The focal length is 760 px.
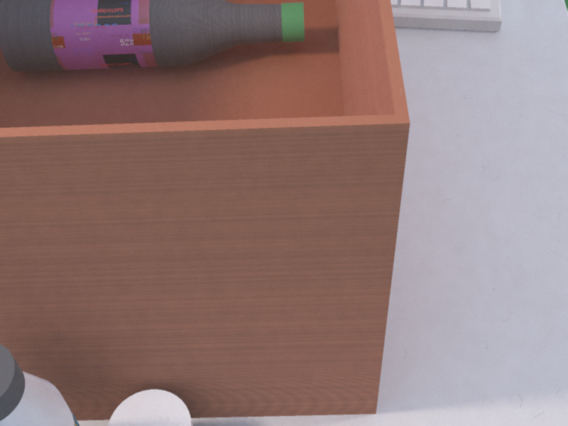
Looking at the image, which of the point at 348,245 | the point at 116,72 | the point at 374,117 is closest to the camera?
the point at 374,117

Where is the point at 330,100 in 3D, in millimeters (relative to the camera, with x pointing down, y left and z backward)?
(-86, -36, -578)

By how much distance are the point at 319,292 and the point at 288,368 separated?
69 millimetres

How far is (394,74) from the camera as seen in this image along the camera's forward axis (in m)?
0.26

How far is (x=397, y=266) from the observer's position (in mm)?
480

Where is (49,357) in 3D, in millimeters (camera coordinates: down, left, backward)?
(70, 114, -367)

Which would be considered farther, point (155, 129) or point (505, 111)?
point (505, 111)

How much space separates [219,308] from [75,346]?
0.08 m

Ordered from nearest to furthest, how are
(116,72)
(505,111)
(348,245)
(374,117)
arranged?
1. (374,117)
2. (348,245)
3. (505,111)
4. (116,72)

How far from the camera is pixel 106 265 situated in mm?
309

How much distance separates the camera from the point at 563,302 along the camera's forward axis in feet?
1.50

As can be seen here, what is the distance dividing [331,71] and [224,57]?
90 mm

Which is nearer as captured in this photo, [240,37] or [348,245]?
[348,245]

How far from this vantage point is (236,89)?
59.0 centimetres

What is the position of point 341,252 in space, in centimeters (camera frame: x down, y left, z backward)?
(1.6, -2.3, -30.2)

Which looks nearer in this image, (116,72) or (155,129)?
(155,129)

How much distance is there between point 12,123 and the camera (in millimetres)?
577

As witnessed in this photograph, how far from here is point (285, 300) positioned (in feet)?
1.08

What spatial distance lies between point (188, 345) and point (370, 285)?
96 millimetres

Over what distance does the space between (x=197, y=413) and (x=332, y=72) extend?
0.986 feet

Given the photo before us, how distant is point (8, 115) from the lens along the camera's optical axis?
58.2 cm

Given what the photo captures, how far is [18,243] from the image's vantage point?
0.973 ft

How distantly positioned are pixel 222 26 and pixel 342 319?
31.1 centimetres
